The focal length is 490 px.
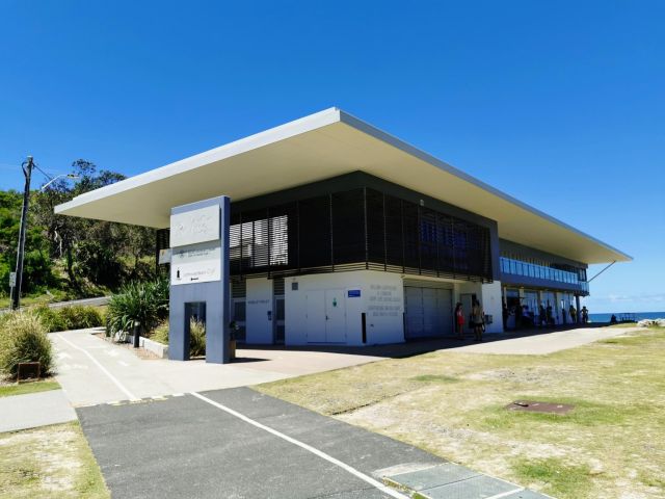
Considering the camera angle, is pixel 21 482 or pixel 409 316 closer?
pixel 21 482

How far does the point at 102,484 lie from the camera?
487 cm

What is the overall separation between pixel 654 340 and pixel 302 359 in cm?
1516

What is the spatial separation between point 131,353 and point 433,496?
1511 centimetres

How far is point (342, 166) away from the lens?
19.2 metres

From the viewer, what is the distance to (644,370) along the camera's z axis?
11.4m

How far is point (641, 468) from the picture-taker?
4.83 m

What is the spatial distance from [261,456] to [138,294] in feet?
54.1

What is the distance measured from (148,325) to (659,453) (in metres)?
18.9

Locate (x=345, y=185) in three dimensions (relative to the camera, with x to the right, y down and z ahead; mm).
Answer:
(535, -2635, 20109)

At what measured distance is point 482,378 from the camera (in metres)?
10.9

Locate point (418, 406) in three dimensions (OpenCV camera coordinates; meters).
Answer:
(1.46, 2.68, 8.29)

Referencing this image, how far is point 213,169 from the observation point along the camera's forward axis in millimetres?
19359

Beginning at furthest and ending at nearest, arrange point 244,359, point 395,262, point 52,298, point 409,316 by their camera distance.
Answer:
point 52,298, point 409,316, point 395,262, point 244,359

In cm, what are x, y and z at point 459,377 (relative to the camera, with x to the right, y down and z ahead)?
(292, 294, 1118)

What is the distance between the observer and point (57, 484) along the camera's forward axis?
15.9ft

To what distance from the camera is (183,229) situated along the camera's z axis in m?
16.7

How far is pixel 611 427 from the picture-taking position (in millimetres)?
6332

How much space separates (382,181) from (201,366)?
10981mm

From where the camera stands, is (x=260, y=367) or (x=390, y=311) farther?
(x=390, y=311)

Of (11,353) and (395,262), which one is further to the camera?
(395,262)

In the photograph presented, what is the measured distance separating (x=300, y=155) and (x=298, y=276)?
601 centimetres

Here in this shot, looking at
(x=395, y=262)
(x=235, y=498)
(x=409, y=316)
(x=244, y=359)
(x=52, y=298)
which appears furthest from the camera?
(x=52, y=298)
